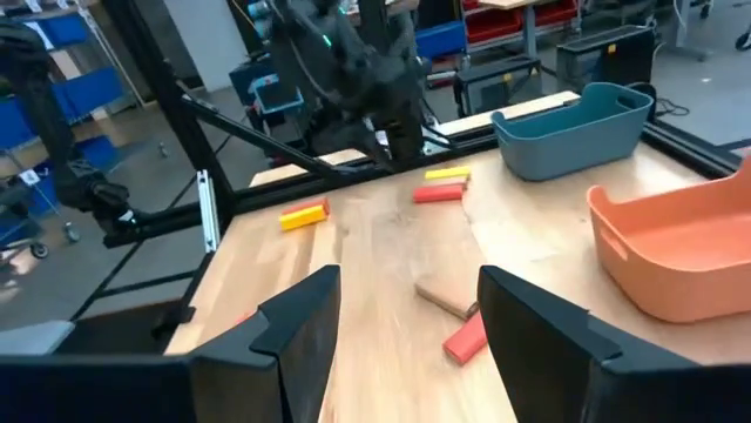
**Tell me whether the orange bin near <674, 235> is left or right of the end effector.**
Right.

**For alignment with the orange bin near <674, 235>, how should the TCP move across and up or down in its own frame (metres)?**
Right by 0.311 m, down by 0.110 m.

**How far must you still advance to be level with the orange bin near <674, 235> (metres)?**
0.278 m.

